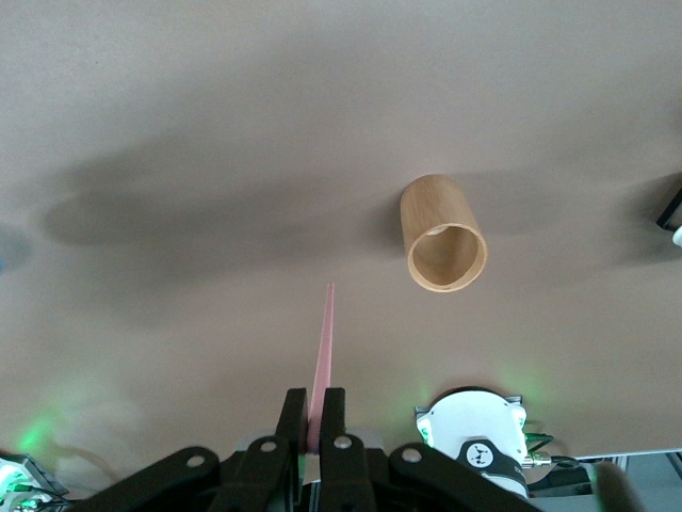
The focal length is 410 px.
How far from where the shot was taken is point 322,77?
0.44 metres

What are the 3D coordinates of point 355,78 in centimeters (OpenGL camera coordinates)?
(1.3, 19.1, -43.8)

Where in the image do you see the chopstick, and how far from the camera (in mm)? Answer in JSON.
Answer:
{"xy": [325, 341], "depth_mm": 217}

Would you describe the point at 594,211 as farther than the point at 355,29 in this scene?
Yes

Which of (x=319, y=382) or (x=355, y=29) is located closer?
(x=319, y=382)

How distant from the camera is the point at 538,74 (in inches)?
16.80

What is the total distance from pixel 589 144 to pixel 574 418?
514 millimetres

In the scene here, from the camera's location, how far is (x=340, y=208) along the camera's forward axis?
52.5 centimetres

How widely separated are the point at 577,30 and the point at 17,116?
2.033ft

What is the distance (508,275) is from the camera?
0.57m

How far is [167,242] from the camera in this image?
0.57 m

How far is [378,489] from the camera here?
0.346 feet

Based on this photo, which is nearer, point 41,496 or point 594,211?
point 594,211

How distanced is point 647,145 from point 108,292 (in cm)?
74.1

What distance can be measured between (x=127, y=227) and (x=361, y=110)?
351mm

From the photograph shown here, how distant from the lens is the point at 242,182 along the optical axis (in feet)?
1.68

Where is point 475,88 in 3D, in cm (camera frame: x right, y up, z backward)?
(14.1, 18.1, -43.8)

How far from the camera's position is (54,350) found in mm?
701
